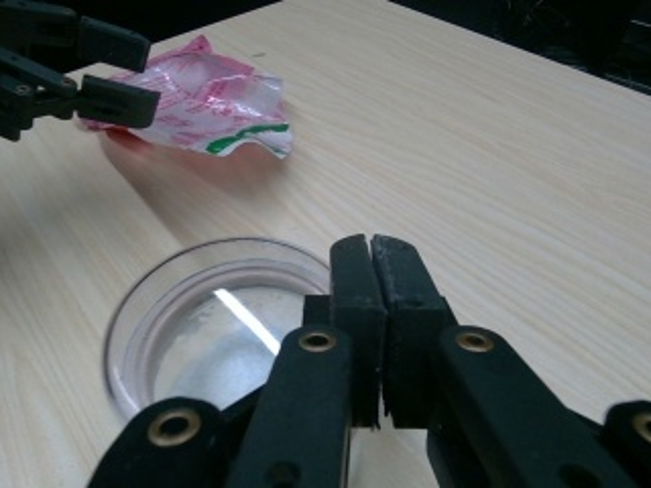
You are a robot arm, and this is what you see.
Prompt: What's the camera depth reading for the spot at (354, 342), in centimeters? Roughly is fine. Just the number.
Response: 8

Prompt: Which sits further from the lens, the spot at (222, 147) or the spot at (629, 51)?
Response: spot at (629, 51)

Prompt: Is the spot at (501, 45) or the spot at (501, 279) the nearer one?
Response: spot at (501, 279)

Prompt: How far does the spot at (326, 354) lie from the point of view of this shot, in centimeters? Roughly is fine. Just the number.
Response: 7

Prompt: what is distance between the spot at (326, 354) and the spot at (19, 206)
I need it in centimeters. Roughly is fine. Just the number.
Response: 34

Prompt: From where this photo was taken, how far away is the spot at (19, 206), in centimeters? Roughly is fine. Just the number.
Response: 33

